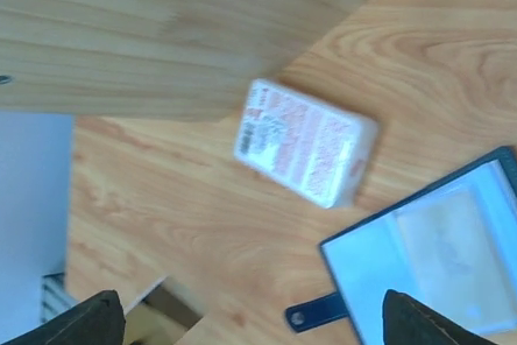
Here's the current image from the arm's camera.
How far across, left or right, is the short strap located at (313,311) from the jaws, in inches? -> 2.2 in right, more or less.
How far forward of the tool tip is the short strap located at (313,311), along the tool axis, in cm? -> About 13.8 cm, forward only.
